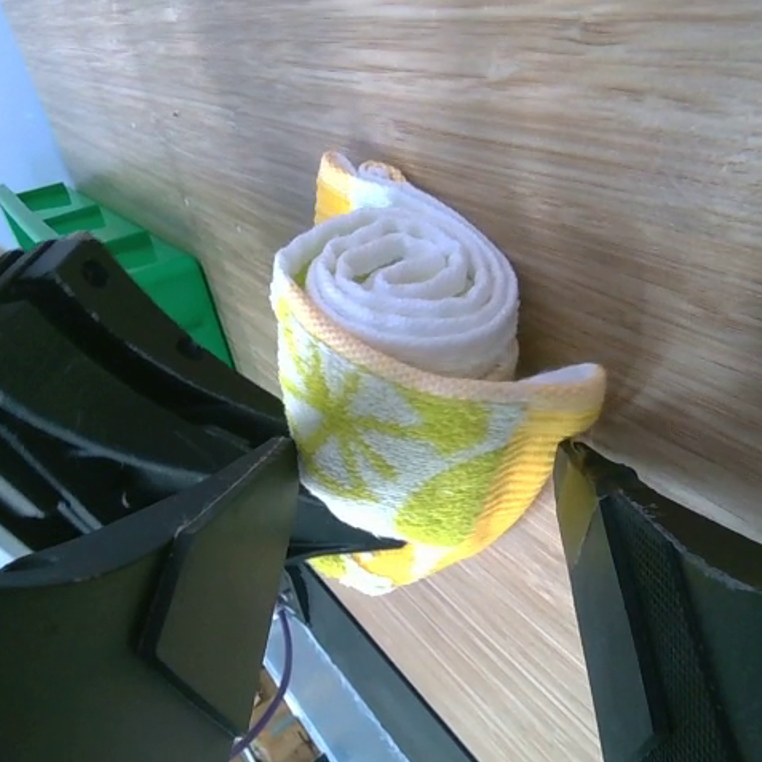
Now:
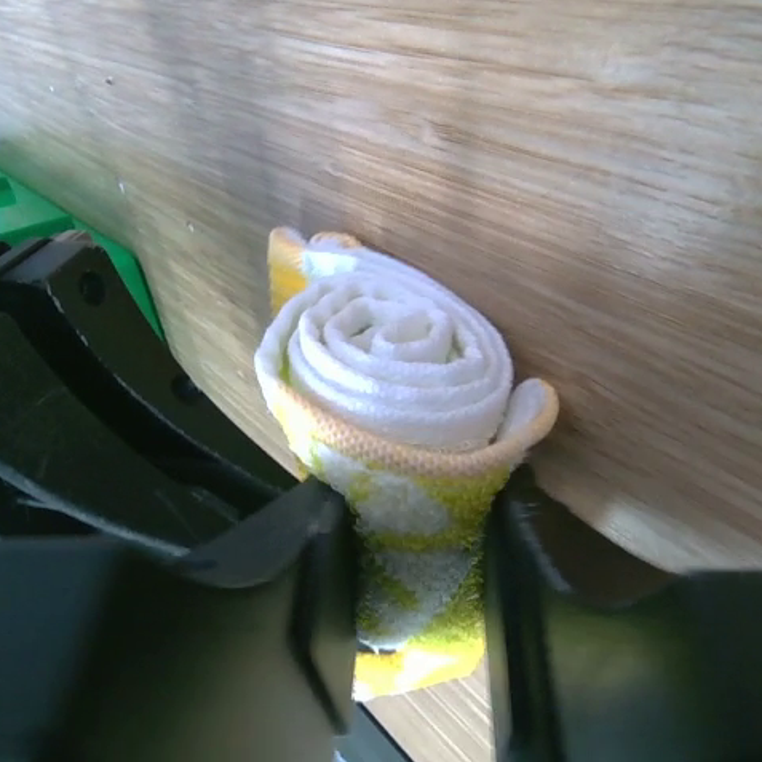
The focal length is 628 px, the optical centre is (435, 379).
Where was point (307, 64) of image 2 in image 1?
[310, 85]
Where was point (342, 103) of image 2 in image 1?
[335, 112]
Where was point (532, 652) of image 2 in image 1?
on the gripper
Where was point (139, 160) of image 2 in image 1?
[198, 177]
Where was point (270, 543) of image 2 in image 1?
on the gripper
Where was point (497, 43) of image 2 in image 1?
[426, 57]
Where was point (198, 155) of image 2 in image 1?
[241, 167]
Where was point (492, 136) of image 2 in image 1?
[431, 125]
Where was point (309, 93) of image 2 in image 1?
[313, 107]
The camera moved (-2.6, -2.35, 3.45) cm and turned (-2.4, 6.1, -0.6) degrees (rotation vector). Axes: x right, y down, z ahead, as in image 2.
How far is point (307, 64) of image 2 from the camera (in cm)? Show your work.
In image 1: (310, 85)
Lens distortion: small
Corrected for the turn = (310, 85) rotated by (2.4, -6.1, 0.6) degrees = (239, 42)
Shift in x = 239 − 307 = -68 px
Pixels from centre = 239 − 435 = -196 px
Depth = (focal length × move right − pixels from centre × move ahead) ÷ shift = (628 × (-2.6) − (-196) × 3.45) ÷ (-68) = (-1632.8 − (-676.2)) ÷ (-68) = -956.6 ÷ (-68) = 14.1 cm
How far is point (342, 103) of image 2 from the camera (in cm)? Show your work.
In image 1: (335, 112)
Lens distortion: small
Corrected for the turn = (335, 112) rotated by (2.4, -6.1, 0.6) degrees = (265, 72)
Shift in x = 265 − 342 = -77 px
Pixels from centre = 265 − 435 = -170 px
Depth = (focal length × move right − pixels from centre × move ahead) ÷ shift = (628 × (-2.6) − (-170) × 3.45) ÷ (-77) = (-1632.8 − (-586.5)) ÷ (-77) = -1046.3 ÷ (-77) = 13.6 cm
